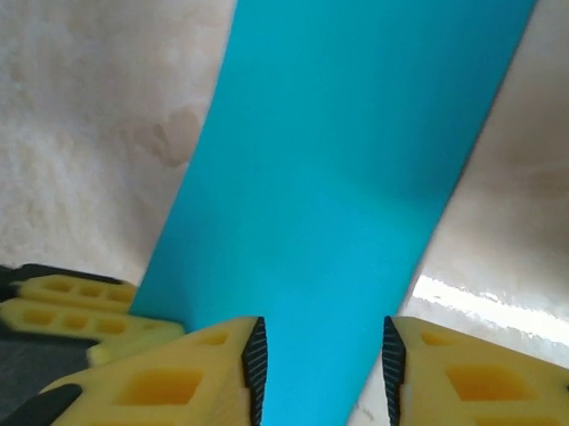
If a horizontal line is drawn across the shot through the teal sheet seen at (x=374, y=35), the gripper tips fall below it.
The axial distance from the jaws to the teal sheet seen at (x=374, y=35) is 0.06 m.
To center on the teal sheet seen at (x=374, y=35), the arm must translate right.
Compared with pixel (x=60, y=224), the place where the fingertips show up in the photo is lower.
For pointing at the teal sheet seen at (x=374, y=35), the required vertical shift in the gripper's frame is up.
